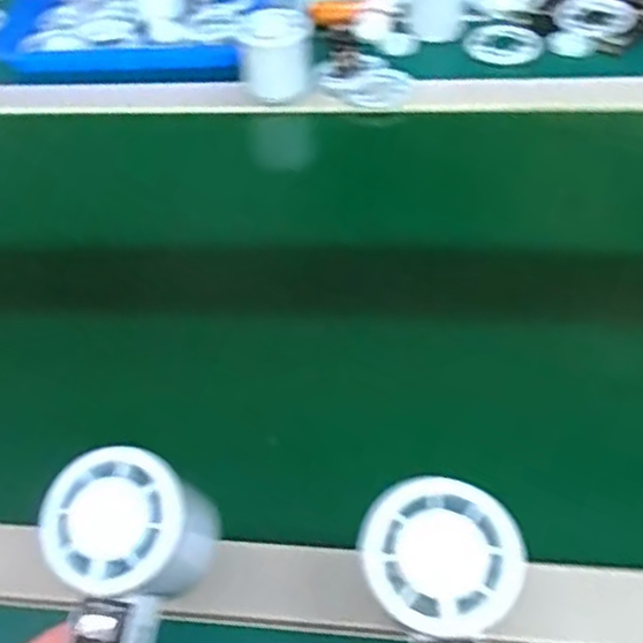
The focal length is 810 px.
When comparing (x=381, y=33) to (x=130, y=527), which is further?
(x=381, y=33)

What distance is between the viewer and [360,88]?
697mm

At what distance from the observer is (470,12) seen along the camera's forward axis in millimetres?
763

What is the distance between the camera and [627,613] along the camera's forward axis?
396mm

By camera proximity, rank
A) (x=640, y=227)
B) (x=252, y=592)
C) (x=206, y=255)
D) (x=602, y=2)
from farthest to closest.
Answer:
(x=640, y=227) > (x=602, y=2) > (x=206, y=255) > (x=252, y=592)

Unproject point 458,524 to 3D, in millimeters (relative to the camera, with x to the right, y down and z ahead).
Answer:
(52, 78, 313)

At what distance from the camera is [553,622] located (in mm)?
392

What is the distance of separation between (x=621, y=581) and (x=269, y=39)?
49.5cm

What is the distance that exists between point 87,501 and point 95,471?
12mm

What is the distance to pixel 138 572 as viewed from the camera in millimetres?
309

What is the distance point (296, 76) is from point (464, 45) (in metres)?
0.15

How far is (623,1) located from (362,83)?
25.2 centimetres

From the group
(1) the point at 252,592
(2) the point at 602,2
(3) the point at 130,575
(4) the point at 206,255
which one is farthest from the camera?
(2) the point at 602,2

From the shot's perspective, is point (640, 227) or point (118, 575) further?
point (640, 227)

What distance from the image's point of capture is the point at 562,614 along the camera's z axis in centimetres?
39.5

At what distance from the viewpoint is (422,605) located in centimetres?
30.2

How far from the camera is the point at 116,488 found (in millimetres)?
323

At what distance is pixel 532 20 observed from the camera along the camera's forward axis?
29.37 inches

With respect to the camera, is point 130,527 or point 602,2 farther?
point 602,2

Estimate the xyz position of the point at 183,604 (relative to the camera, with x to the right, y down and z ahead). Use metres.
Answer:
(-0.067, 0.137, 0.389)

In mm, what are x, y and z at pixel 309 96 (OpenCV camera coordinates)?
(-11, -194, 706)

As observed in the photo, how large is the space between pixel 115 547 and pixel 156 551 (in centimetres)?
1.7

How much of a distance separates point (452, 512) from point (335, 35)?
55.1 centimetres
